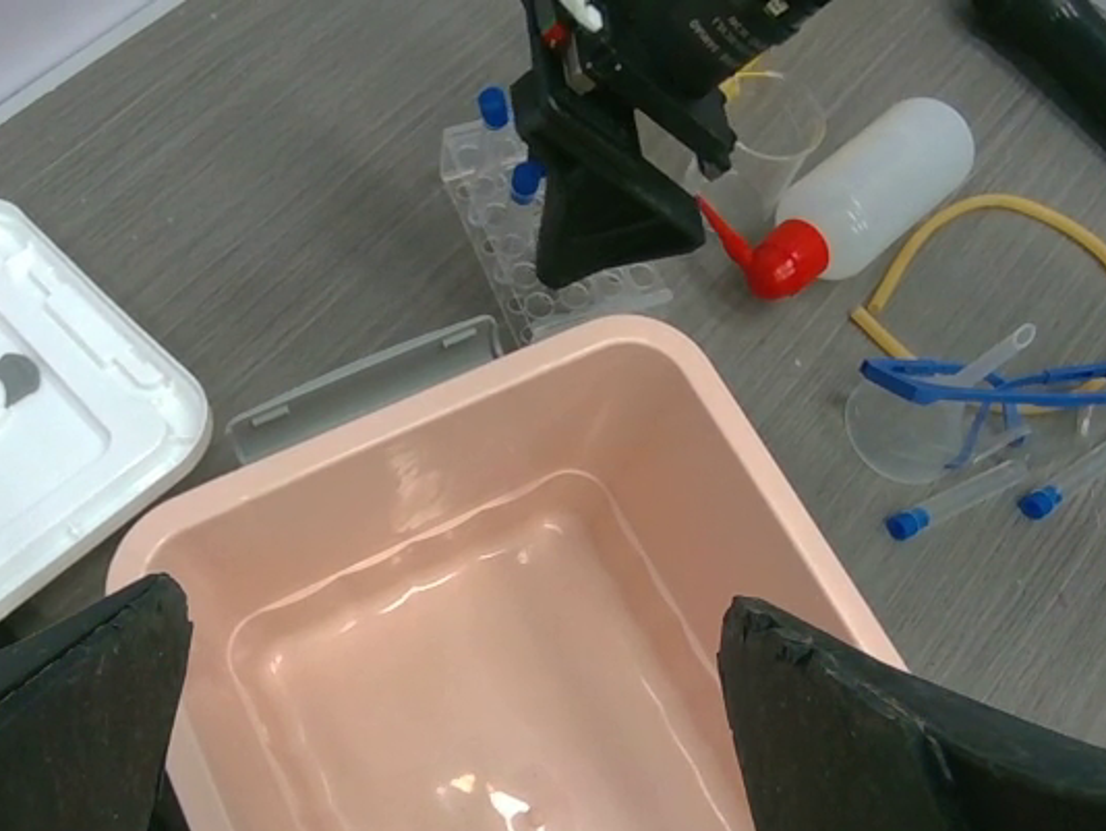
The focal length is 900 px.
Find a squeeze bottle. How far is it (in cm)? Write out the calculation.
Position in the image: (875, 187)
Edge pixels: (824, 162), (889, 243)
Span in the image = √((889 - 824)² + (243 - 162)²) = 104 px
Real span ≈ 5.5 cm
Depth = focal length × real span / span in the image = 900 × 5.5 / 104 = 47.6 cm
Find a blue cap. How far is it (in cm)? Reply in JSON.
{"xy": [906, 523], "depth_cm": 44.7}
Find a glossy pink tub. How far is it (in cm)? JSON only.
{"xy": [460, 575], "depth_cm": 42.4}
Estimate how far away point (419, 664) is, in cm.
41.0
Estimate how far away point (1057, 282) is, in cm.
51.6
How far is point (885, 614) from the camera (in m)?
0.44
